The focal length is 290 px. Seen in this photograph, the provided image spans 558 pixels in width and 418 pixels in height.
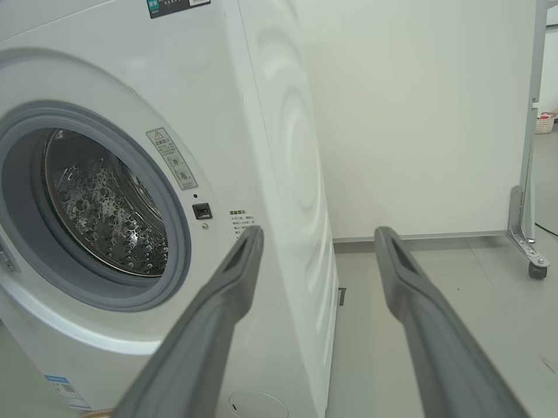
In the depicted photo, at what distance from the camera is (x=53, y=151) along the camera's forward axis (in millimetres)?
519

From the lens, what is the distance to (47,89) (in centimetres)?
36.9

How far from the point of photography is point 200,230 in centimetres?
39.5

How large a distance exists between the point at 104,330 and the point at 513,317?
92.2 centimetres

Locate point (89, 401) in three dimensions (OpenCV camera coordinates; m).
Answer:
(-0.422, 0.425, 0.616)

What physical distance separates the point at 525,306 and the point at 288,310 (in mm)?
705

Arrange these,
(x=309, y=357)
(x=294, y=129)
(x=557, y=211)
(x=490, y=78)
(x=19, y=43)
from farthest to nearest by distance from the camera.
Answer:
1. (x=557, y=211)
2. (x=490, y=78)
3. (x=294, y=129)
4. (x=309, y=357)
5. (x=19, y=43)

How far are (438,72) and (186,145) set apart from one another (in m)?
0.78

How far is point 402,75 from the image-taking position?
2.682ft

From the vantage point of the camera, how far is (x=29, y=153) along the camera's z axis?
0.47 meters

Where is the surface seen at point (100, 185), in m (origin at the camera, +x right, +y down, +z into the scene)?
(-0.417, -0.053, 0.700)

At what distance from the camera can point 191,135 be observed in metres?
0.33

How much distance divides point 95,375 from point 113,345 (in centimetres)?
11.7

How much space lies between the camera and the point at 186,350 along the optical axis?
62 millimetres

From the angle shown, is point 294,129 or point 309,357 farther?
point 294,129

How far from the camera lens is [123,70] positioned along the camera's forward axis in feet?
1.07

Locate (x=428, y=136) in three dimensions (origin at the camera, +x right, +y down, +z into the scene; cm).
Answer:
(45.5, -22.4, 85.4)

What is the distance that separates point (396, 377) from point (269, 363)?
1.080 ft

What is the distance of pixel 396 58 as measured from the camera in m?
0.81

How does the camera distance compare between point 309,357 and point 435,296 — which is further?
point 309,357

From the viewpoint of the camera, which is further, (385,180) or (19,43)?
(385,180)

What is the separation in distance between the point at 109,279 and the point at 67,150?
0.815ft

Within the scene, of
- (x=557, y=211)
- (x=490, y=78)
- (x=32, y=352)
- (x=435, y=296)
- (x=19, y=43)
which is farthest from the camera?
(x=557, y=211)
